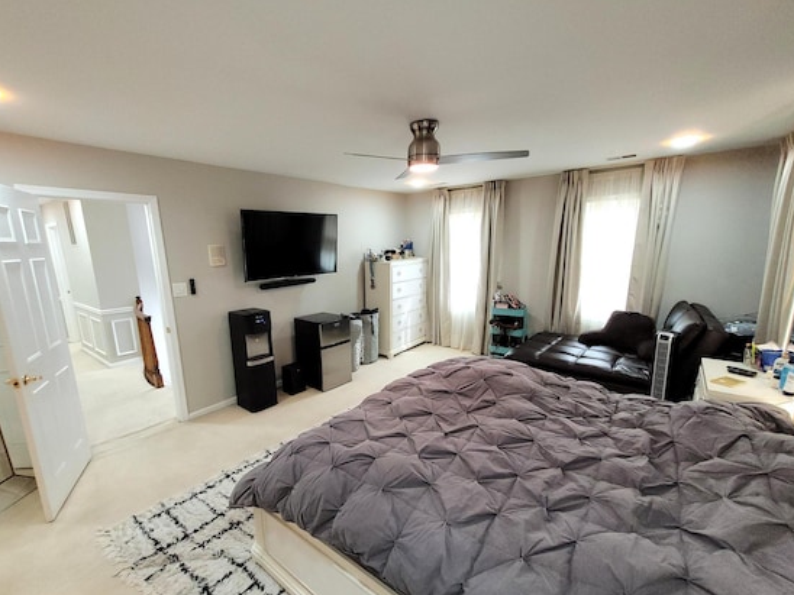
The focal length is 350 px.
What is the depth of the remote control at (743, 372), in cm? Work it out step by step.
Opposite edges: (726, 367), (756, 374)
Real size across the line of sight: about 21.3 cm
Size in the image = sqrt((756 - 726)^2 + (374 - 367)^2) = 31 px
Depth = focal length * real size / size in the image = 350 * 21.3 / 31 = 240.5 cm
